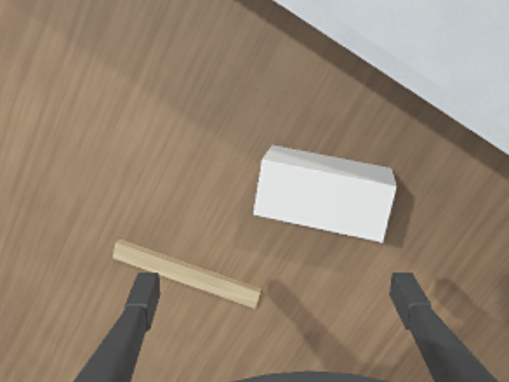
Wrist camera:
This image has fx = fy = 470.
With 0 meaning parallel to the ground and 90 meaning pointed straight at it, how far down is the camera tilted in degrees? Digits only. 68
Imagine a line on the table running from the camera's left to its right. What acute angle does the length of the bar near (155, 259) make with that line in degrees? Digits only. 15
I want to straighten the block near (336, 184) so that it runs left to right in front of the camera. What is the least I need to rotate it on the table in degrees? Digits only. 9
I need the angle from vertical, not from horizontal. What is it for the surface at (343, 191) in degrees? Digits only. 90
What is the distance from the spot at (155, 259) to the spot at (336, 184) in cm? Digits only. 11.2
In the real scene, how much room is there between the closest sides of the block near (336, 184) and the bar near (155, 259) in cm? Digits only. 5.2
